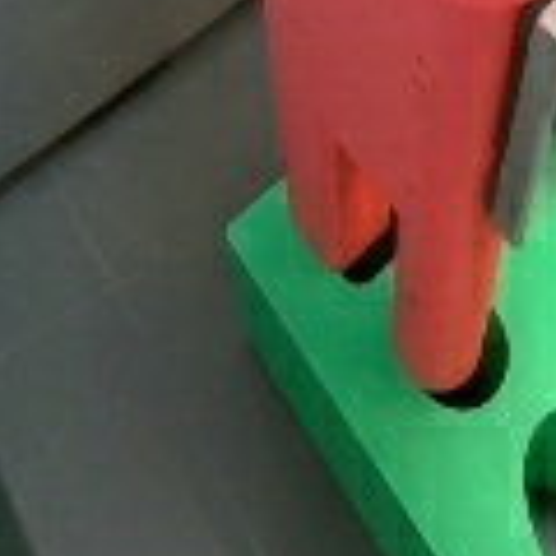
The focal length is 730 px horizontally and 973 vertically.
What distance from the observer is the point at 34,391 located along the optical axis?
0.831ft

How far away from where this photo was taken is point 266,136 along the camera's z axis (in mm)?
286

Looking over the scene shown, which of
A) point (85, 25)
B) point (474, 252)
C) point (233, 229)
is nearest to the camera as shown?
point (474, 252)

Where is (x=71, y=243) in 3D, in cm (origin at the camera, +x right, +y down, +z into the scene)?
(-7.5, -1.0, 27.5)

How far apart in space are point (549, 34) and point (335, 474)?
148 millimetres

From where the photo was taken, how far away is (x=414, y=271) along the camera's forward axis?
0.516ft

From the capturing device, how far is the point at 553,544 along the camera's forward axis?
8.54 inches

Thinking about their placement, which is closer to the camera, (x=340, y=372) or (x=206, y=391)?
(x=340, y=372)

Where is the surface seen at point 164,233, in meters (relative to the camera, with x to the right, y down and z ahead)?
(-0.041, -0.013, 0.273)

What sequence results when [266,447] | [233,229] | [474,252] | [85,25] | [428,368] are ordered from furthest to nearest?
[85,25], [266,447], [233,229], [428,368], [474,252]

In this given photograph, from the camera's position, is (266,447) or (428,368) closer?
(428,368)

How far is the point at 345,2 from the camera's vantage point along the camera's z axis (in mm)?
129

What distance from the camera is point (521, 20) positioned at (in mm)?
104

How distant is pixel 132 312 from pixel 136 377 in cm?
1.9

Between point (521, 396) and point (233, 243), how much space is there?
0.085m

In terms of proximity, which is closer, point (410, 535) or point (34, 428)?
point (410, 535)

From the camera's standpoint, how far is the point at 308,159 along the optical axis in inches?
7.15

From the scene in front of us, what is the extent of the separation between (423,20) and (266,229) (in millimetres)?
105

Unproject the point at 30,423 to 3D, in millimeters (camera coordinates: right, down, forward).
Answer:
(-80, 35, 249)

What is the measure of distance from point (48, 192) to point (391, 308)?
0.491 ft

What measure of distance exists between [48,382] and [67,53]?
0.096 meters

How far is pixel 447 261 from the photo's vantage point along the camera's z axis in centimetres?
14.8

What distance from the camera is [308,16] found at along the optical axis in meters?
0.144
